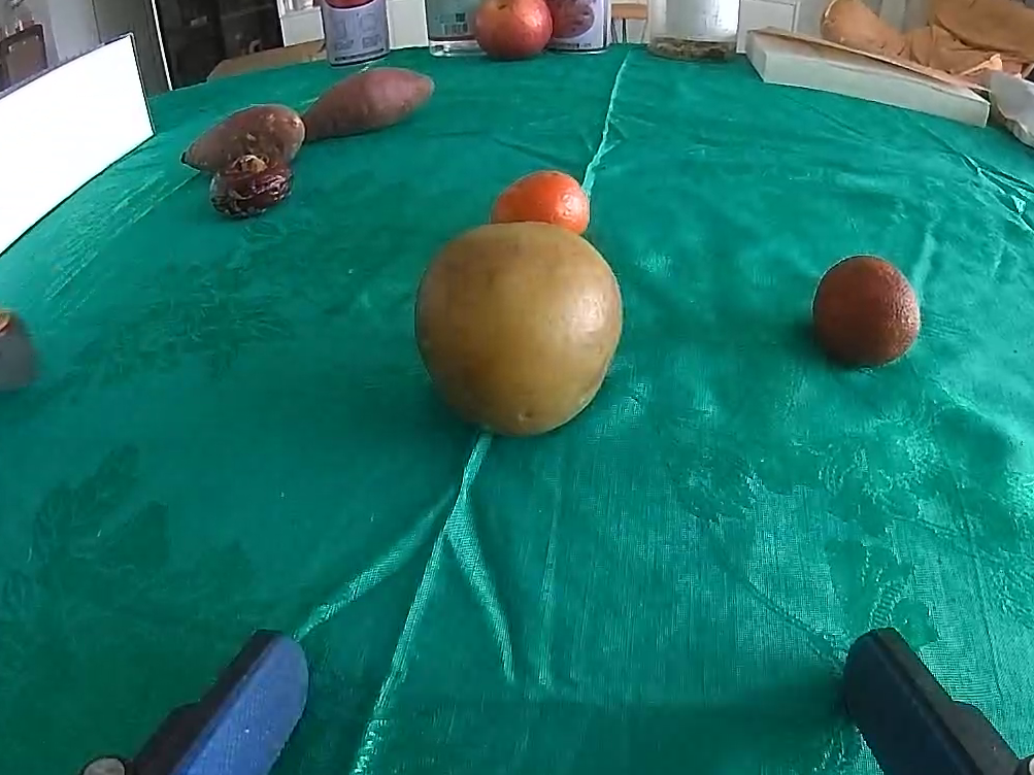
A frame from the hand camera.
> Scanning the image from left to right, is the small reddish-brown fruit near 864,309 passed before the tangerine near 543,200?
no
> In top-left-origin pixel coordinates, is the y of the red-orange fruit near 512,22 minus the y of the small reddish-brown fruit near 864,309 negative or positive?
negative
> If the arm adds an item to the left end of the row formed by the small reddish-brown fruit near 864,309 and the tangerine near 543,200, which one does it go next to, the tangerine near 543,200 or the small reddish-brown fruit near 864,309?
the tangerine
